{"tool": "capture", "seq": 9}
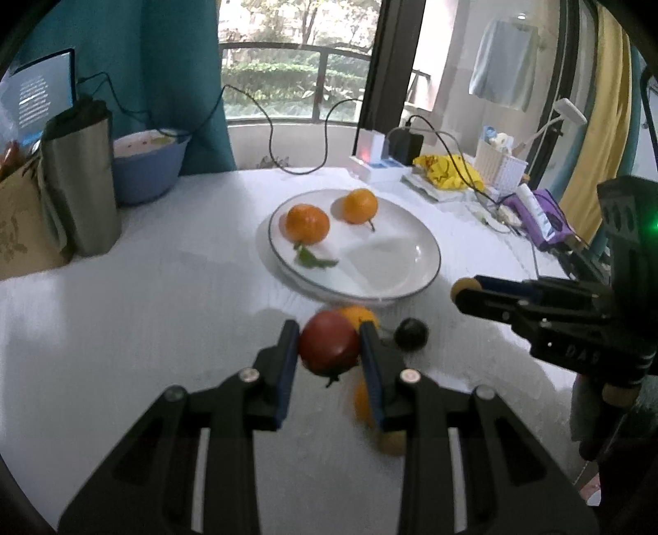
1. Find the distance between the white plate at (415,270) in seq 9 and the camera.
Around 24.9 cm.
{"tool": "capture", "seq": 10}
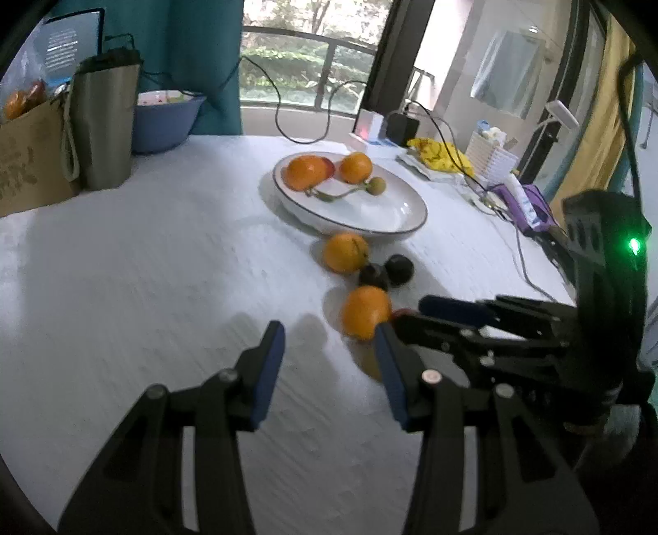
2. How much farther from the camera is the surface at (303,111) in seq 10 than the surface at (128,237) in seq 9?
141.9 cm.
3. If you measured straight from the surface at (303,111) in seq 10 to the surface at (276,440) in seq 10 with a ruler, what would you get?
Around 199.8 cm.
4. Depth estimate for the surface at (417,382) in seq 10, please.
Around 7.3 cm.
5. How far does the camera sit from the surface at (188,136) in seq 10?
Around 34.9 cm.
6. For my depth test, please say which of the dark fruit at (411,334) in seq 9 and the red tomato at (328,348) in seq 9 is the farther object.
The dark fruit.
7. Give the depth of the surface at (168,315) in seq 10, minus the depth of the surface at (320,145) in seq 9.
-161.5 cm.
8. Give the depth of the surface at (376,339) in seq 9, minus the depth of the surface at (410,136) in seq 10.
-34.7 cm.
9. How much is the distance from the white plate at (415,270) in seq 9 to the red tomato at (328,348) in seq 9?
Around 17.4 cm.
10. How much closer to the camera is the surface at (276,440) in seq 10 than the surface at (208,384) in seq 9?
3.6 cm.
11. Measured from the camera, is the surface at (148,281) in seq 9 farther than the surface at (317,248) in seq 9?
No.
